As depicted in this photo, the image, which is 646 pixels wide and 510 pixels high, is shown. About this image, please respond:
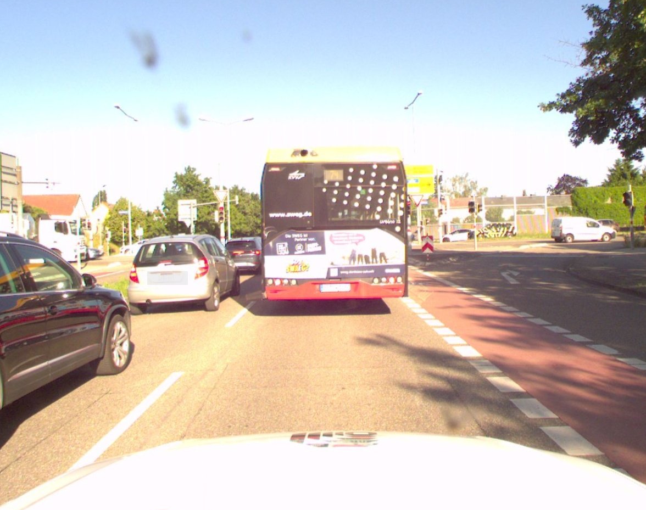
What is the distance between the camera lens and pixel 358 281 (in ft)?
30.2

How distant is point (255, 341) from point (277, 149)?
3.44 m

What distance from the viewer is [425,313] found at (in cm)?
988

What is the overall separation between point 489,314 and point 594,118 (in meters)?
6.01

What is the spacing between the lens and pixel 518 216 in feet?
211

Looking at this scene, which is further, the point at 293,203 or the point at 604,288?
the point at 604,288

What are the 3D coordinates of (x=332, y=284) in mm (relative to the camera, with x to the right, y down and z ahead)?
(168, 501, 9271)

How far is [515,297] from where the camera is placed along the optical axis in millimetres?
11948

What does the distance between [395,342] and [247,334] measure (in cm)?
233

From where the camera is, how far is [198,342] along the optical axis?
776 cm

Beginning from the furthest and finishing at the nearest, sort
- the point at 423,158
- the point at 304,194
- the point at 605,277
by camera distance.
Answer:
the point at 423,158
the point at 605,277
the point at 304,194

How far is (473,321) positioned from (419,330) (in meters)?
1.20

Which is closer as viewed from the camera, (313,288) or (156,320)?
(313,288)

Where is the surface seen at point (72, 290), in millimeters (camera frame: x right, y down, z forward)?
(-2538, 348, 5454)

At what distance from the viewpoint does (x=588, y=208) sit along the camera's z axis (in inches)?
2516

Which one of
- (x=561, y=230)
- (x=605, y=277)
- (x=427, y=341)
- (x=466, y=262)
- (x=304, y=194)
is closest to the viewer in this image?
(x=427, y=341)

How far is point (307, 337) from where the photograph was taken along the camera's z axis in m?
7.79

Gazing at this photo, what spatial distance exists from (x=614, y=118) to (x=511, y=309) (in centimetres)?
762

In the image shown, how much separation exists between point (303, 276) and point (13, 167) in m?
30.7

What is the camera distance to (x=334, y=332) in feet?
26.8

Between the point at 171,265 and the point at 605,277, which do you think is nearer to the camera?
the point at 171,265

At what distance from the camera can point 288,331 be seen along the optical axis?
8.28 metres

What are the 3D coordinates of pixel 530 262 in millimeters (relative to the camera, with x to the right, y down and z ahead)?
(8966, 279, 22940)
